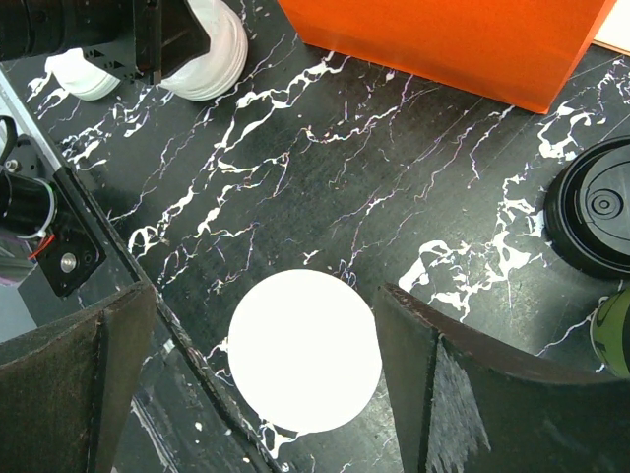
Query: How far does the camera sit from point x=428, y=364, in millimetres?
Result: 99 millimetres
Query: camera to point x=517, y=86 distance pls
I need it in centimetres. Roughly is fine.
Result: 30 centimetres
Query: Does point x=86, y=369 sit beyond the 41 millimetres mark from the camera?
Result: yes
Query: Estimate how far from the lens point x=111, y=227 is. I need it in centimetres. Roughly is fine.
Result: 42 centimetres
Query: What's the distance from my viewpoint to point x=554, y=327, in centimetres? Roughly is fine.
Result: 30 centimetres
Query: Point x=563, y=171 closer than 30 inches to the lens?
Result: yes
